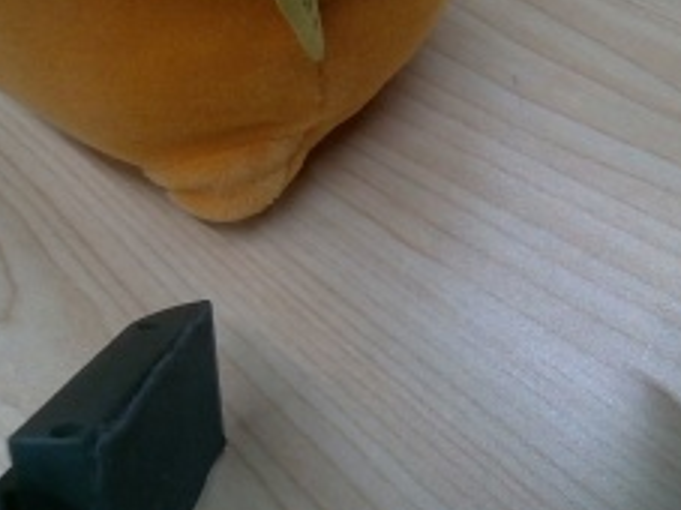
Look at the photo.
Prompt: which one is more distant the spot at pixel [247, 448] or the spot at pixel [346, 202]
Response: The spot at pixel [346, 202], I'd say.

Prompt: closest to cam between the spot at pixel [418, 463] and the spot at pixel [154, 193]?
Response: The spot at pixel [418, 463].

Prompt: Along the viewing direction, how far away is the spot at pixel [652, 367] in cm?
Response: Estimated at 10.4 cm.

